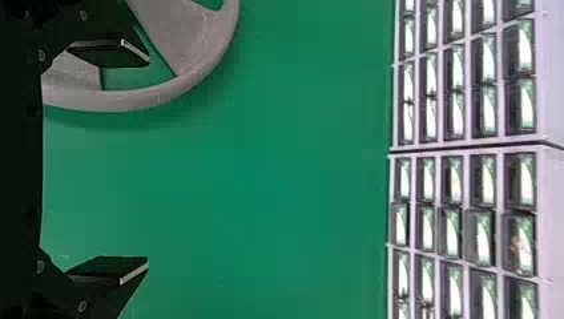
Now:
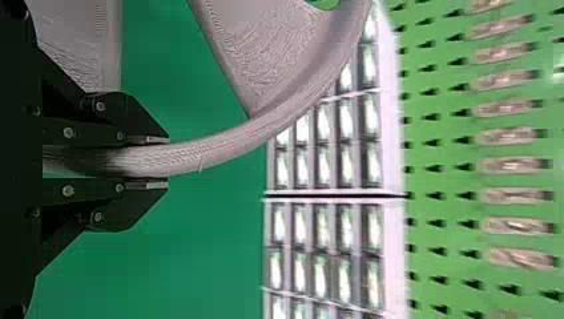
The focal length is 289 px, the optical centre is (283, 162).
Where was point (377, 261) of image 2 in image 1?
[530, 218]
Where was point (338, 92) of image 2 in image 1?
[476, 29]
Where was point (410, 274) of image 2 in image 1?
out of view
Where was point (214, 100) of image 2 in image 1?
[336, 57]
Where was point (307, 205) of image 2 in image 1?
[437, 158]
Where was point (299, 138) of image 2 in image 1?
[428, 88]
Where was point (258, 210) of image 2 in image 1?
[383, 166]
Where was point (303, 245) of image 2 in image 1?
[433, 201]
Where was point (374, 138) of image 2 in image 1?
[529, 74]
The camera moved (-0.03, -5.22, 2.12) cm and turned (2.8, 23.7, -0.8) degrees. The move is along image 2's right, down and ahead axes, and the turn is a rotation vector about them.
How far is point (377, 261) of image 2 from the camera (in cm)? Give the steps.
In image 1: (530, 218)
Lens distortion: small
Without the rotation = (530, 218) rotated by (-2.8, -23.7, 0.8) degrees = (371, 222)
Parallax in y = 222 − 261 = -39 px
Pixels from centre = 222 − 162 = 60 px
Depth = (focal length × move down − pixels from centre × move ahead) ÷ parallax = (289 × (-5.22) − 60 × 2.12) ÷ (-39) = (-1508.58 − 127.2) ÷ (-39) = -1635.78 ÷ (-39) = 41.9 cm
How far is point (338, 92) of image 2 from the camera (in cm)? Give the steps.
In image 1: (476, 29)
Lens distortion: small
Without the rotation = (476, 29) rotated by (-2.8, -23.7, 0.8) degrees = (334, 66)
Parallax in y = 66 − 92 = -26 px
Pixels from centre = 66 − 162 = -96 px
Depth = (focal length × move down − pixels from centre × move ahead) ÷ parallax = (289 × (-5.22) − (-96) × 2.12) ÷ (-26) = (-1508.58 − (-203.52)) ÷ (-26) = -1305.06 ÷ (-26) = 50.2 cm
